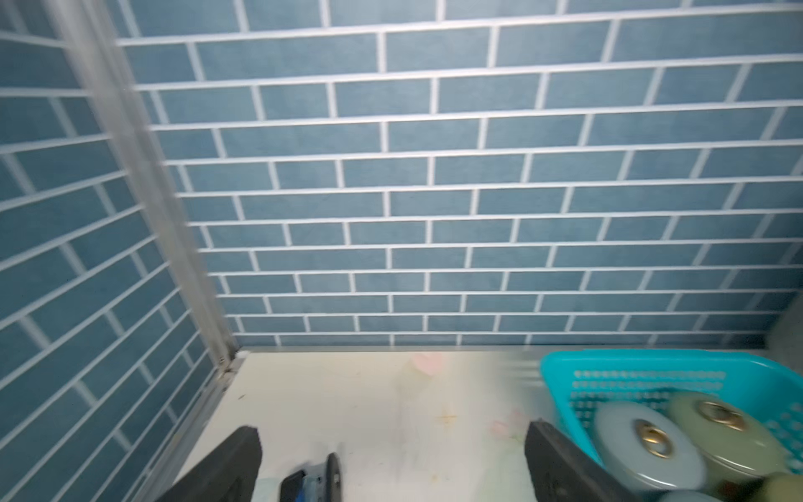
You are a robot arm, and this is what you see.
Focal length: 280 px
distance, fingertips to the turquoise basket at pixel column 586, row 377 (centimeters): 33.1
the olive-green canister at pixel column 712, row 429 fingertip range (centimeters): 35.6
